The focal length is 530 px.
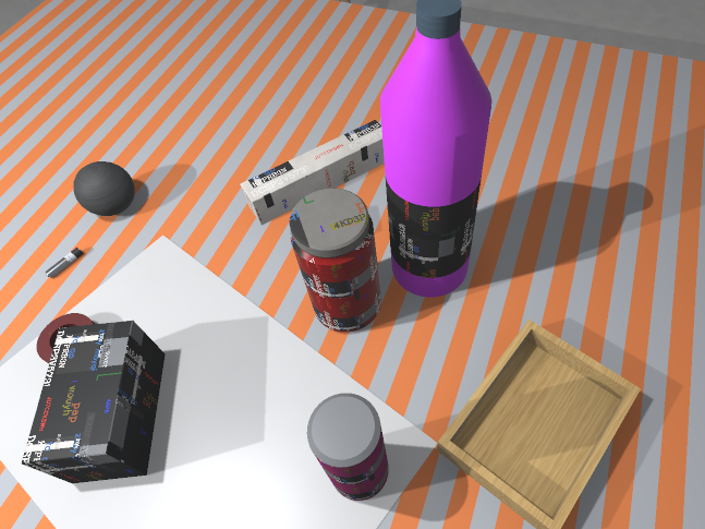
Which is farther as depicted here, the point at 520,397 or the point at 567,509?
the point at 520,397

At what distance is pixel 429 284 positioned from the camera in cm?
55.8

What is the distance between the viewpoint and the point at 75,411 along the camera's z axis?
1.531 feet

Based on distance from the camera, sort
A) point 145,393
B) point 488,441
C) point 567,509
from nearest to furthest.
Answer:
point 567,509
point 488,441
point 145,393

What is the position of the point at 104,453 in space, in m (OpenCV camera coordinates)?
(-0.200, 0.153, 0.444)

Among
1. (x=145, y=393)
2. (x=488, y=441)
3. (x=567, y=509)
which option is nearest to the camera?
(x=567, y=509)

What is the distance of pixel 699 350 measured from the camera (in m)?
0.513

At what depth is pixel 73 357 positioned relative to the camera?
1.629 ft

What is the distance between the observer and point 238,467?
501 millimetres

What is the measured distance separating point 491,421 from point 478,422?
0.041ft

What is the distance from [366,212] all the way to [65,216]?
1.470 feet

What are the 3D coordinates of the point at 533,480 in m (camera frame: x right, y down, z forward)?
(0.163, 0.194, 0.462)

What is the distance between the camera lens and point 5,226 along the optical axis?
2.309 ft

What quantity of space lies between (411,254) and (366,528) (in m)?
0.252

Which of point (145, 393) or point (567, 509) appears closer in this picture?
point (567, 509)

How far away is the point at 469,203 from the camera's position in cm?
46.6

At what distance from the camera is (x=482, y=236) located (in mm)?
620

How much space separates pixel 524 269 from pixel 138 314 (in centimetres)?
43.6

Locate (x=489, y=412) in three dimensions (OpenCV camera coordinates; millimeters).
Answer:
(133, 143, 500)

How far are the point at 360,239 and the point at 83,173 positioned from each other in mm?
387

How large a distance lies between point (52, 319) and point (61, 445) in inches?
8.28

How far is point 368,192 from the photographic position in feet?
2.217
